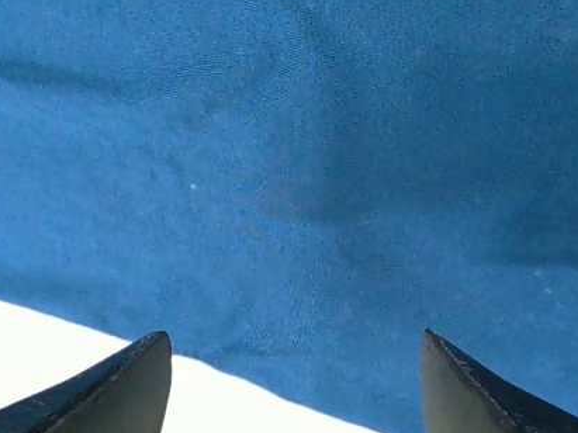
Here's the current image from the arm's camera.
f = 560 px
Straight-line range from the fingertips to the navy cloth seen at column 280, row 153: 2 inches.
